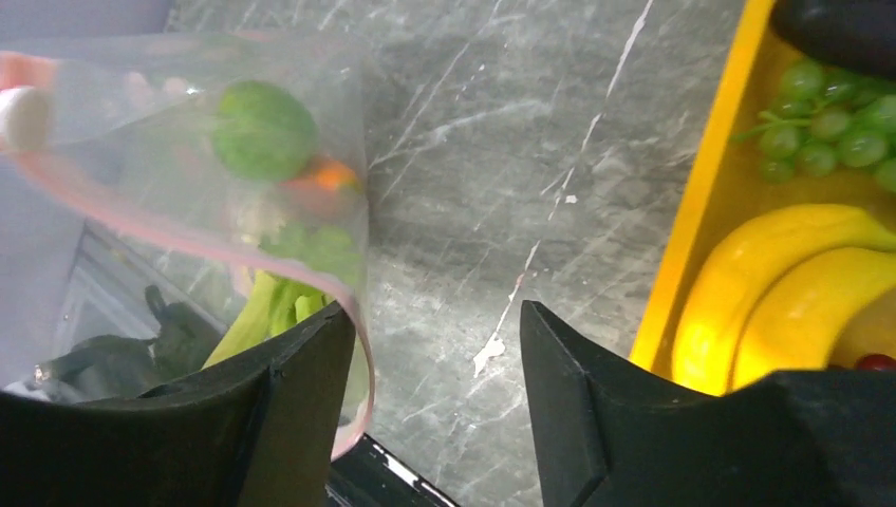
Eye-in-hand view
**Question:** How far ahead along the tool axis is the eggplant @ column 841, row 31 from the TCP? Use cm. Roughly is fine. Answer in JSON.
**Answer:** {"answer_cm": 14}

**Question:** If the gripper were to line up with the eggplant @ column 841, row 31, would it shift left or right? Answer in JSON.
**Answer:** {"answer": "right"}

